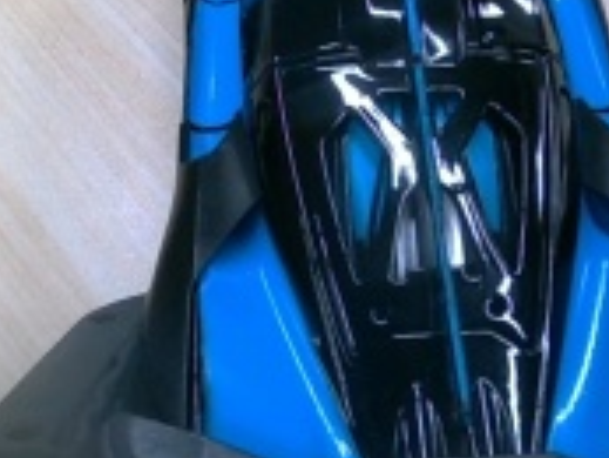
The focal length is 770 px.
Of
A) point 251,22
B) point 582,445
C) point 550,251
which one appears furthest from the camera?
point 251,22

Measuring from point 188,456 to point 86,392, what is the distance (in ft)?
0.05

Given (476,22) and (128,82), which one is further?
(128,82)

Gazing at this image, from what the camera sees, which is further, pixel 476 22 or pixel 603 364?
pixel 476 22

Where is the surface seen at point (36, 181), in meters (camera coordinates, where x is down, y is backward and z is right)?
(-0.008, -0.135, -0.045)

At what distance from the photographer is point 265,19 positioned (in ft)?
0.36

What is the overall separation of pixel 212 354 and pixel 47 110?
0.09 metres

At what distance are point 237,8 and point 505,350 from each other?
0.06m

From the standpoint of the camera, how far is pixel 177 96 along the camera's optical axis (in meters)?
0.14

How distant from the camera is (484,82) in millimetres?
91

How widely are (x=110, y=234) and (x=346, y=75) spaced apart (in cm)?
5.2

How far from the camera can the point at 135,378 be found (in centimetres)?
7.7

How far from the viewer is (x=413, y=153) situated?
9.1 cm

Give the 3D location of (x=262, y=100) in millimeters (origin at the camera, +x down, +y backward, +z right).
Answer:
(-16, -101, -5)

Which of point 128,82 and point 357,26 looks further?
point 128,82

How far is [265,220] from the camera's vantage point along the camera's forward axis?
0.09 metres

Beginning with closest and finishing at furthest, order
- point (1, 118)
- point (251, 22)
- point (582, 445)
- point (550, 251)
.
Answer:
point (582, 445), point (550, 251), point (251, 22), point (1, 118)

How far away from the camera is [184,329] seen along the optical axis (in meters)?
0.07

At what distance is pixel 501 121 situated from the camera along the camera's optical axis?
3.64 inches

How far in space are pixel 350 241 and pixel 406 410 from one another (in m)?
0.02

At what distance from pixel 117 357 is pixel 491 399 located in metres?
0.04

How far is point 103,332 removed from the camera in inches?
3.23

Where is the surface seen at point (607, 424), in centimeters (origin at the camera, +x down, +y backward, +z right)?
(1.7, -6.5, 2.7)
